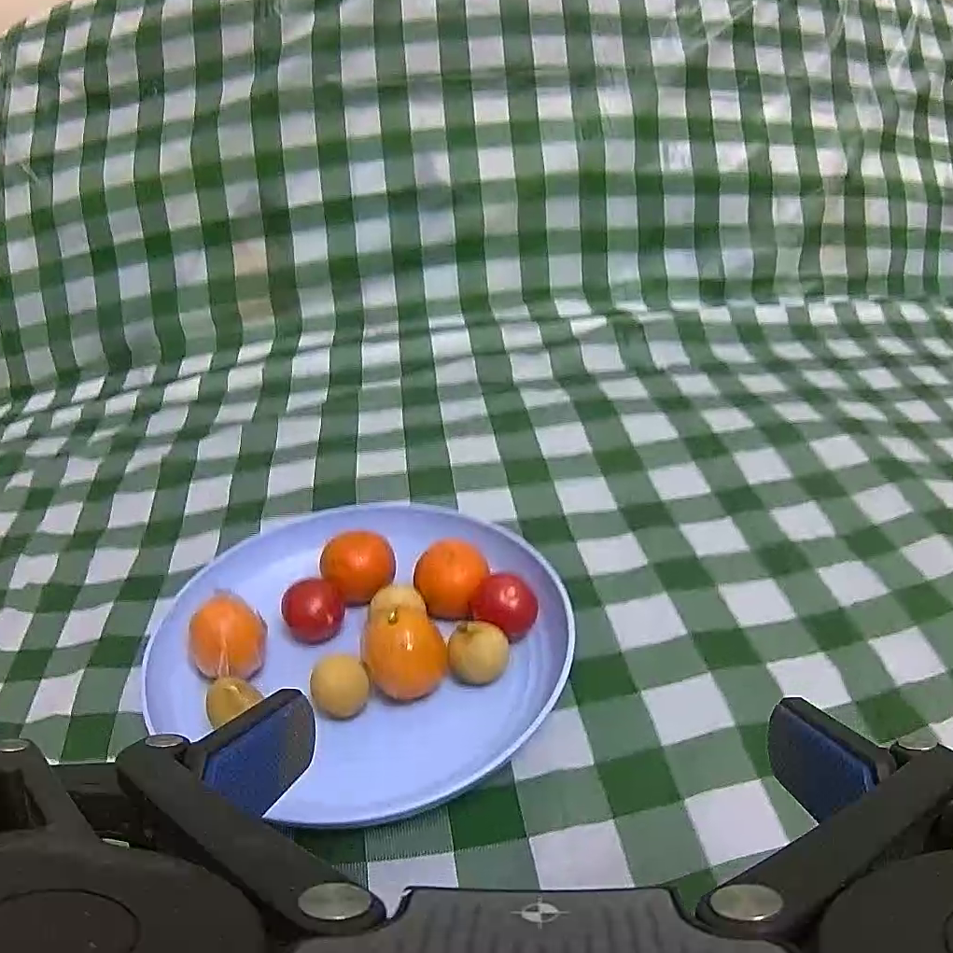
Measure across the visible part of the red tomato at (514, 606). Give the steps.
Actual size ≈ 3.0 cm
Edges: (478, 586), (535, 619)
Apparent size = sqrt((535 - 478)^2 + (619 - 586)^2) = 66 px
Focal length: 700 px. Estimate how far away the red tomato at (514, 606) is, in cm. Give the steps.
Distance = focal length * actual size / apparent size = 700 * 3.0 / 66 = 31.8 cm
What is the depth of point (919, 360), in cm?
59.5
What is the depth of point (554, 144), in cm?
60.2
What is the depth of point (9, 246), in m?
0.507
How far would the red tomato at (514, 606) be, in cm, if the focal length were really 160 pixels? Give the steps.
Distance = focal length * actual size / apparent size = 160 * 3.0 / 66 = 7.3 cm
